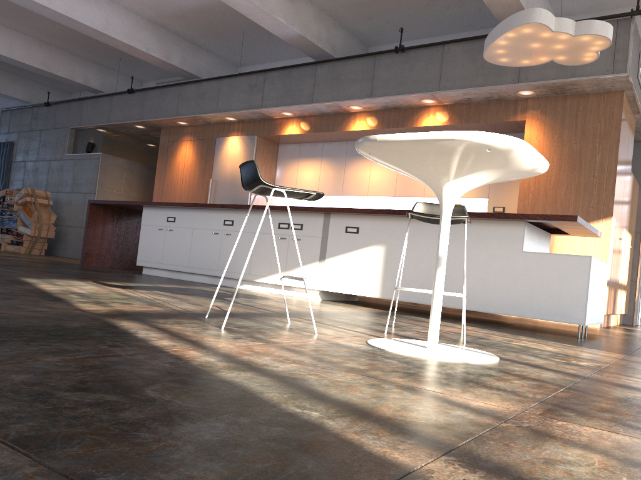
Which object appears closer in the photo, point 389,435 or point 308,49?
point 389,435

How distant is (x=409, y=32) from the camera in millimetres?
8253

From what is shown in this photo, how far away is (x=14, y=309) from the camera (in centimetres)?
249

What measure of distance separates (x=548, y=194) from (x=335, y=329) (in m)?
4.44

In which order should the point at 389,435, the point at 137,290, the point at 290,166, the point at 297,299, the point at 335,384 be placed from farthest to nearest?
the point at 290,166
the point at 297,299
the point at 137,290
the point at 335,384
the point at 389,435

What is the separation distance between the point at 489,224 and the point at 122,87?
9.68m

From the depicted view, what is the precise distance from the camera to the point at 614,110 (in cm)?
631

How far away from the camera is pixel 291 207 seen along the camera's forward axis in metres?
5.92

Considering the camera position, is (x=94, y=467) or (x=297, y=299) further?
(x=297, y=299)

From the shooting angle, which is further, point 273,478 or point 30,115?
point 30,115

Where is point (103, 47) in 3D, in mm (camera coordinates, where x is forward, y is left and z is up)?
(10262, 4456, 3788)

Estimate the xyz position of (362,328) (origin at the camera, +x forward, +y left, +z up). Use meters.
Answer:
(3.32, -0.11, -0.46)

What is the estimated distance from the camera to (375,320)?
13.0 feet

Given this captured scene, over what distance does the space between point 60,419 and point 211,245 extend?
579 cm

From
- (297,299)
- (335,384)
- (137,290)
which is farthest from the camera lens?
(297,299)

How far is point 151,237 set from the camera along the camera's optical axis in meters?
7.34

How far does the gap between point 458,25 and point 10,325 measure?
735 cm

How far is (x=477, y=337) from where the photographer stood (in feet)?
11.6

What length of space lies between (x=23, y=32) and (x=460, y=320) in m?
9.56

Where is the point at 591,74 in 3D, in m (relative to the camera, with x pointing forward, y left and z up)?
(6.02, -2.69, 1.94)

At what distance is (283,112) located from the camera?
874 cm

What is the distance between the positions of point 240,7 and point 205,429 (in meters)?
6.86

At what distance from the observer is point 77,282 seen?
4.54 m
